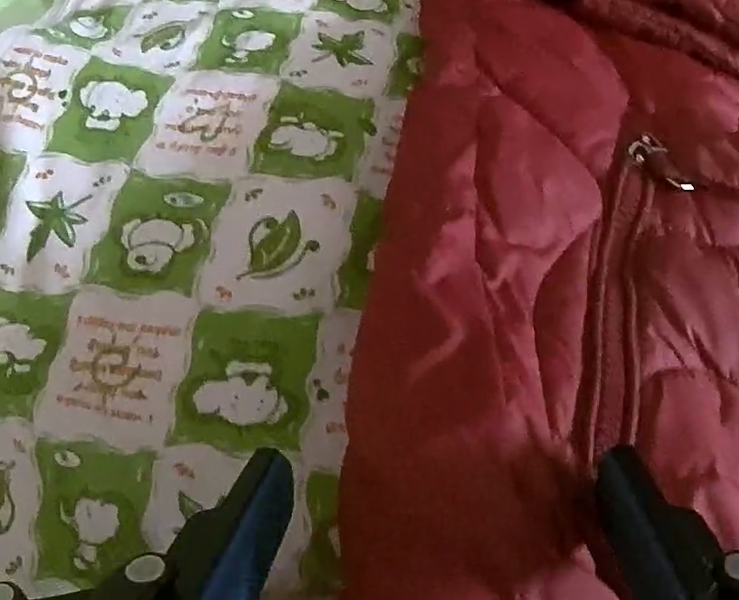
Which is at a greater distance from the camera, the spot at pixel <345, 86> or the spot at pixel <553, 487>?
The more distant is the spot at pixel <345, 86>.
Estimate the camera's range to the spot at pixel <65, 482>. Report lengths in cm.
Maybe 14.0 cm.
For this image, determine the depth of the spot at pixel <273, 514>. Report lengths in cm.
Somewhere near 10.2 cm.
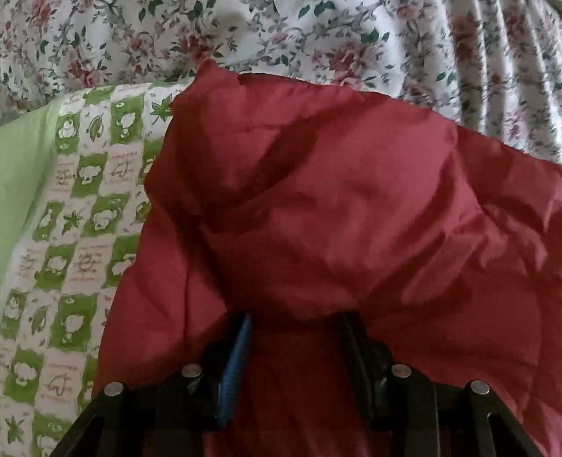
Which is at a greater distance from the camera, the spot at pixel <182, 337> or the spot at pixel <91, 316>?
The more distant is the spot at pixel <91, 316>.
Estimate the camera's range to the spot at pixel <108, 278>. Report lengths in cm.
Maybe 17.2 cm.
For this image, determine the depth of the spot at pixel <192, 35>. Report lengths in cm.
Somewhere near 18.3 cm.
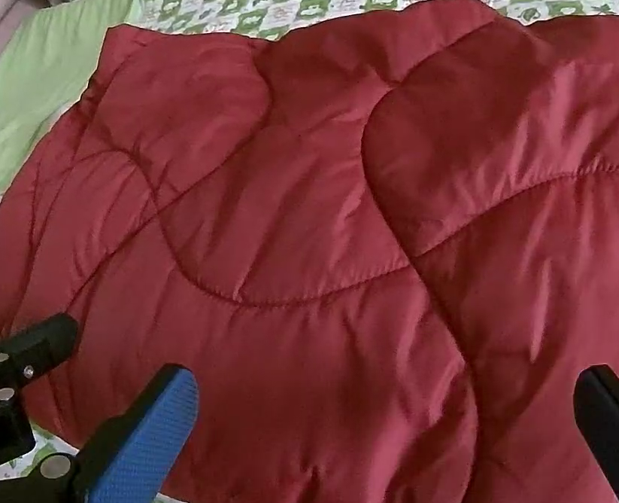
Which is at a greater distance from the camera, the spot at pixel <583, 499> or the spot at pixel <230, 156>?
The more distant is the spot at pixel <230, 156>.
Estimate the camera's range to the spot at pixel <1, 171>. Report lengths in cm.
Maybe 50.4 cm.
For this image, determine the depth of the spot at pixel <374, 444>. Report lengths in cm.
Somewhere near 13.9 cm.
